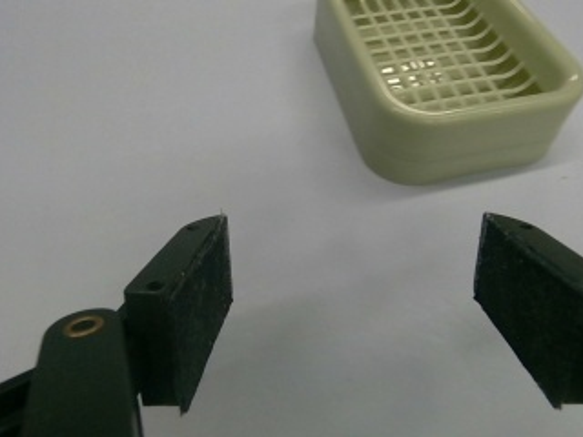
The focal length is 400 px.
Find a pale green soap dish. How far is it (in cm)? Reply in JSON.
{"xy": [456, 79], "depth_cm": 17.4}
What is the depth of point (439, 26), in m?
0.195
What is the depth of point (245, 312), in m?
0.130
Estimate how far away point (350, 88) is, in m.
0.165
